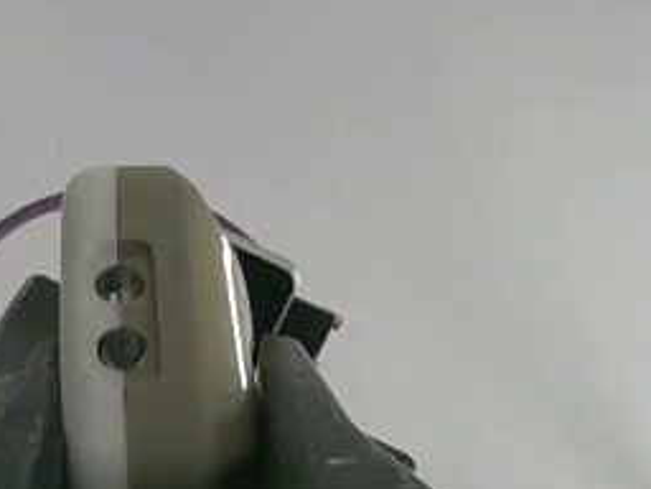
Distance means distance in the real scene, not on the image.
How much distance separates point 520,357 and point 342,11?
324 mm

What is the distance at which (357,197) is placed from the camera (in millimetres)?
860

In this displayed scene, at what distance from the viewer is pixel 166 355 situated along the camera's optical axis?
11.3 centimetres

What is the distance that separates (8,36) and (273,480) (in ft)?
2.265

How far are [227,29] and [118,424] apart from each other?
0.714 meters

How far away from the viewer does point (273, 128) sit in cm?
82.6

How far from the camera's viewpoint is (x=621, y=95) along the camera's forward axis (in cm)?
92.7

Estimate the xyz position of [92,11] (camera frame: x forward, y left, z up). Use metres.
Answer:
(0.763, 0.166, 0.165)

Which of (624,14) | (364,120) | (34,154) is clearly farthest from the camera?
(624,14)

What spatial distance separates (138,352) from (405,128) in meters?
0.761

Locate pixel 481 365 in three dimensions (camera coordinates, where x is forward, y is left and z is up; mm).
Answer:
(926, -125, -98)

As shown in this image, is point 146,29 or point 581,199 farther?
point 581,199

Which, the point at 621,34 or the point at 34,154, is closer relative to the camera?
the point at 34,154

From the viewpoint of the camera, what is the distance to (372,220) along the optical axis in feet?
2.847

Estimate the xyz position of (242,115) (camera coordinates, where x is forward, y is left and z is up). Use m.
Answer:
(0.816, 0.063, 0.096)

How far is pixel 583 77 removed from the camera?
35.86 inches

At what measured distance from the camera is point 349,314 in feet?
2.873

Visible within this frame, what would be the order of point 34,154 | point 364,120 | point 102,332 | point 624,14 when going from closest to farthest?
1. point 102,332
2. point 34,154
3. point 364,120
4. point 624,14

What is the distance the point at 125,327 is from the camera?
0.114m

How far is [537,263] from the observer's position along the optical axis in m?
0.926

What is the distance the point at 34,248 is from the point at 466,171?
0.344 metres

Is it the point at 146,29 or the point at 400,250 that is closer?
the point at 146,29

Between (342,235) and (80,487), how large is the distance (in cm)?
75.5
